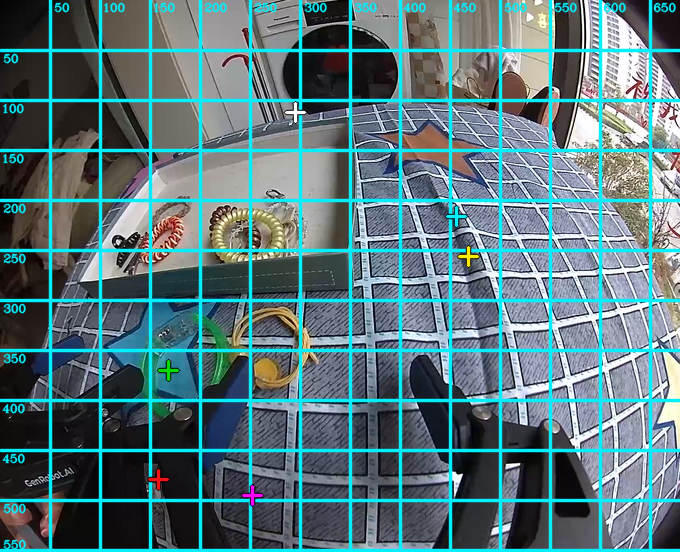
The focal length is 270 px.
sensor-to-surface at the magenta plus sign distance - 4 inches
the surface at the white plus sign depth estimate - 42 inches
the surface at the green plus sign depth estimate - 6 inches
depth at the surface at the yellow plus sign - 7 inches
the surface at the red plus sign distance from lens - 4 inches
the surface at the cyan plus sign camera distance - 7 inches
